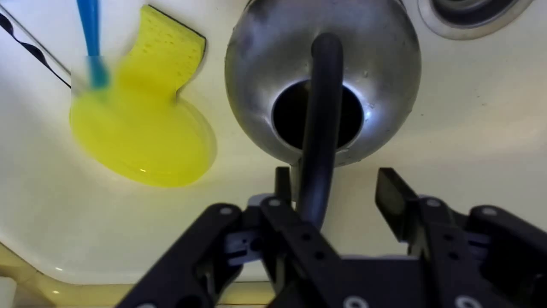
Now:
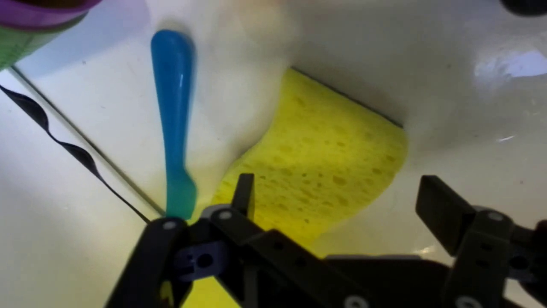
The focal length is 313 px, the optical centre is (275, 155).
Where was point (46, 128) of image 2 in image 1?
[12, 33]
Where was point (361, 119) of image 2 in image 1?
[179, 31]
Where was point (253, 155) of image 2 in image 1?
[133, 49]
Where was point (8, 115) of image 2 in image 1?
out of view
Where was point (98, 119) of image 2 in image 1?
[46, 29]
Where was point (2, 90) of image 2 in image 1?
out of view
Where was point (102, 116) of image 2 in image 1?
[48, 28]
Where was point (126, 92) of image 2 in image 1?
[62, 13]
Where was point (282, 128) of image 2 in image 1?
[143, 34]
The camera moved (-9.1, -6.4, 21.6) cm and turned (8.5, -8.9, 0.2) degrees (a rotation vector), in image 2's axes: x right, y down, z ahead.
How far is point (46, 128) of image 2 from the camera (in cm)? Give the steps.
In image 1: (12, 33)
Lens distortion: small
Without the rotation = (12, 33) rotated by (-8.5, 8.9, -0.2) degrees = (94, 94)
Shift in x = 94 − 46 = 48 px
Pixels from centre = 94 − 275 = -181 px
Depth = (focal length × move right − pixels from centre × move ahead) ÷ shift = (313 × (-9.1) − (-181) × 21.6) ÷ 48 = (-2848.3 − (-3909.6)) ÷ 48 = 1061.3 ÷ 48 = 22.1 cm
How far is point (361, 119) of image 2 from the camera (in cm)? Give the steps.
In image 1: (179, 31)
Lens distortion: small
Without the rotation = (179, 31) rotated by (-8.5, 8.9, -0.2) degrees = (233, 86)
Shift in x = 233 − 361 = -128 px
Pixels from centre = 233 − 275 = -42 px
Depth = (focal length × move right − pixels from centre × move ahead) ÷ shift = (313 × (-9.1) − (-42) × 21.6) ÷ (-128) = (-2848.3 − (-907.2)) ÷ (-128) = -1941.1 ÷ (-128) = 15.2 cm
